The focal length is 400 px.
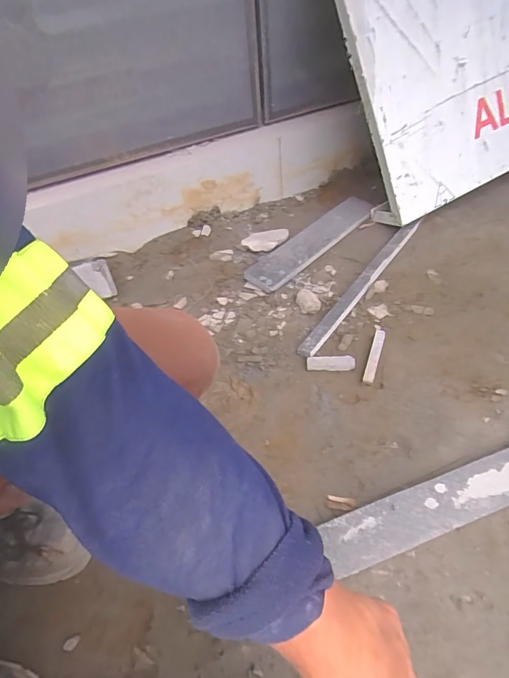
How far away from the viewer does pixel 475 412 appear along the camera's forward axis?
2.357 feet

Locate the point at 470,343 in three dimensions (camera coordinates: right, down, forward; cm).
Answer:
(44.3, 0.9, 82.8)

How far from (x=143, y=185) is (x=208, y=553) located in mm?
984

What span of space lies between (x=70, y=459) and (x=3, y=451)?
0.119ft

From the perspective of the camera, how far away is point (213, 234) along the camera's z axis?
1123 millimetres

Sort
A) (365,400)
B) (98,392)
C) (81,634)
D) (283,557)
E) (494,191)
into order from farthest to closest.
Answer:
(494,191) > (365,400) > (81,634) > (283,557) > (98,392)

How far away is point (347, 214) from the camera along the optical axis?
1129 millimetres

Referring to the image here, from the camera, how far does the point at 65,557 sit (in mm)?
556

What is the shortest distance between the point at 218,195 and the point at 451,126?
62.8cm

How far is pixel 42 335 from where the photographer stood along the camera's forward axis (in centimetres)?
16.9

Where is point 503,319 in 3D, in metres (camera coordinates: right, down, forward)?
(0.530, -0.041, 0.861)

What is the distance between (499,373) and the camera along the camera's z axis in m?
0.78

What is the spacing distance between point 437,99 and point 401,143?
0.14 meters

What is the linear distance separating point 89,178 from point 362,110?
0.72 m

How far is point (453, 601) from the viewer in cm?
55.0

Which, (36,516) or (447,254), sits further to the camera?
(447,254)

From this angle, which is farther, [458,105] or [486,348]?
[458,105]

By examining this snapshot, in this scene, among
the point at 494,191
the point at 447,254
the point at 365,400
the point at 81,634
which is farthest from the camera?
the point at 494,191

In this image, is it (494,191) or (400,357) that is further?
(494,191)

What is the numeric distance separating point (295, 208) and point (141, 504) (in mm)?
1135

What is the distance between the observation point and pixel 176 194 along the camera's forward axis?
41.28 inches

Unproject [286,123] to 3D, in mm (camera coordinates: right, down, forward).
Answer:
(91, -611, 1145)

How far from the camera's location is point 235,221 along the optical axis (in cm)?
117.4
